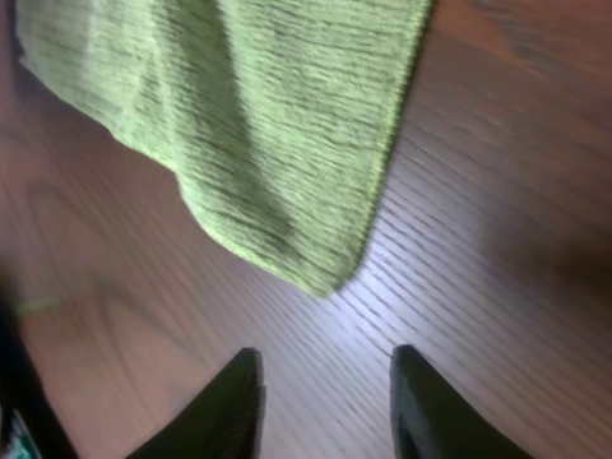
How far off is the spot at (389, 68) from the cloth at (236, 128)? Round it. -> 3 inches
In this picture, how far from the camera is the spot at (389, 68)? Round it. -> 5 inches
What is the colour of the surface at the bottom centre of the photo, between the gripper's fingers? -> Brown
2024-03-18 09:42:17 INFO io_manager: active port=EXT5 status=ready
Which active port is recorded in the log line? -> EXT5
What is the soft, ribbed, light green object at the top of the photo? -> A cloth
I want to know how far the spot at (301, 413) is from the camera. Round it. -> 7 inches
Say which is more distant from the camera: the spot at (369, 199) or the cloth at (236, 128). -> the cloth at (236, 128)
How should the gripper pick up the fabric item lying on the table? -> Pinch a corner or fold and lift gently
